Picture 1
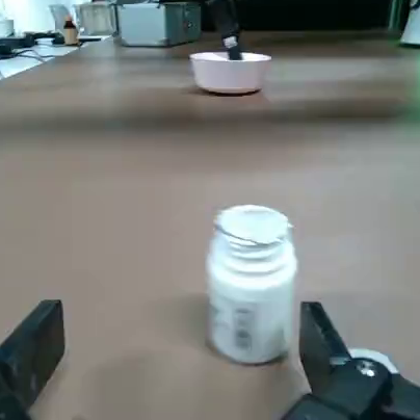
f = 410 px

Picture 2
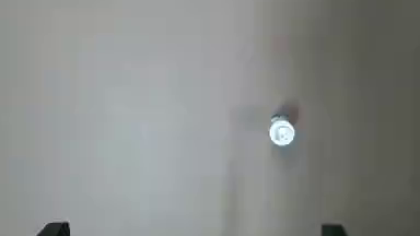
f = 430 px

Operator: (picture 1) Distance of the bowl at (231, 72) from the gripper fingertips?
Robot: About 17.5 inches.
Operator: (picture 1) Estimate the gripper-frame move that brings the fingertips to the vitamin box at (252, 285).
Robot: You'd move 1.0 inches right, 0.5 inches up and 0.4 inches back.
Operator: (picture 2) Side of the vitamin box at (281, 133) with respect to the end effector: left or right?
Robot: Right for the vitamin box at (281, 133).
